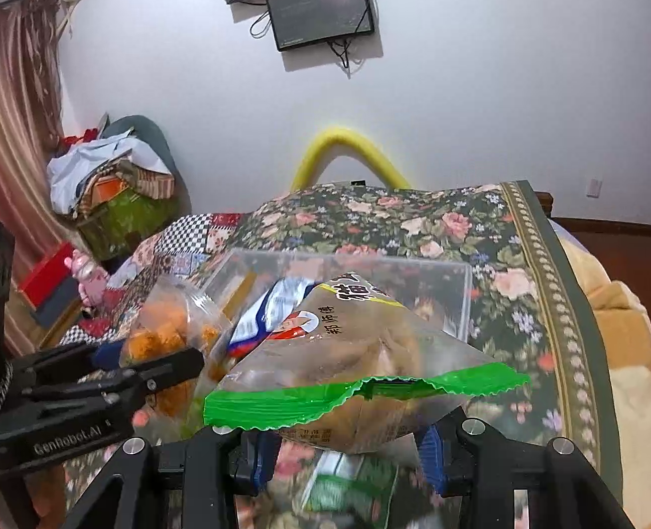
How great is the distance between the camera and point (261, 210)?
71.0cm

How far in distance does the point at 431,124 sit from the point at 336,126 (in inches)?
16.14

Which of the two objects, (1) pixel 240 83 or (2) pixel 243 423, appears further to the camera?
(1) pixel 240 83

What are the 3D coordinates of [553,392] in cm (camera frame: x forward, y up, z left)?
(18.9, -10.2, -18.8)

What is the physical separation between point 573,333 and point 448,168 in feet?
3.930

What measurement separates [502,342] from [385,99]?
3.858 feet

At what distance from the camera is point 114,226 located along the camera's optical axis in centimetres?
126.3

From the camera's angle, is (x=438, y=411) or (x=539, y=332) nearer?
(x=438, y=411)

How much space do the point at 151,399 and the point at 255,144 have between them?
142.0cm

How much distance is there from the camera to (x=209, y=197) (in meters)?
1.620

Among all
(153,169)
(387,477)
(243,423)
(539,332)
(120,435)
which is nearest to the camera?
(243,423)

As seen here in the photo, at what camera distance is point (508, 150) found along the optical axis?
1.137 meters

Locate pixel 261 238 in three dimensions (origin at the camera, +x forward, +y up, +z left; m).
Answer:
(0.501, 0.044, 0.104)

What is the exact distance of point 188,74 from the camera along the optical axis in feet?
3.931

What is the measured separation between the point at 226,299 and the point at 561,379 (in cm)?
31.8

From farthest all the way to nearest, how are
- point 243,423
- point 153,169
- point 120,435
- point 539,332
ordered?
1. point 153,169
2. point 539,332
3. point 120,435
4. point 243,423

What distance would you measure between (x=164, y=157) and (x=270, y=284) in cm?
144.4

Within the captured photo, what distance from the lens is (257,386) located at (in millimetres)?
70

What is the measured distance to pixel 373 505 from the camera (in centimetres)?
15.7

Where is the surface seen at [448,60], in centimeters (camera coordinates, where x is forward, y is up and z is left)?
(97.6, 82.9, -46.7)

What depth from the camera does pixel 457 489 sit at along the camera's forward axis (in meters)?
0.054

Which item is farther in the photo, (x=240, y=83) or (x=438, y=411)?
(x=240, y=83)

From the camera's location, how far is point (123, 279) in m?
0.906
